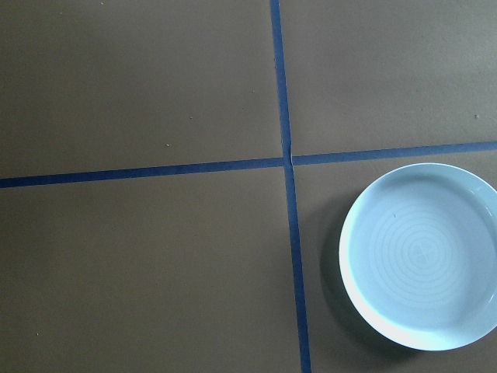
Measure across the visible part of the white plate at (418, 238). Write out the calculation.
Real size ≈ 17.8 cm
Edge pixels: (418, 164), (418, 348)
Apparent size = 348 − 164 = 184 px
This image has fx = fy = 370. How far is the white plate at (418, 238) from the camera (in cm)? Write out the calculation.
Distance = focal length × real size ÷ apparent size = 370 × 17.8 ÷ 184 = 35.8 cm
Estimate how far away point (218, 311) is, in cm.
37.4
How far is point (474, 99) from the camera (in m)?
0.39
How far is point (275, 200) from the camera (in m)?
0.38
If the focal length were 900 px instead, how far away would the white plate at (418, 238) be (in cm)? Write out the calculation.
Distance = focal length × real size ÷ apparent size = 900 × 17.8 ÷ 184 = 87.1 cm
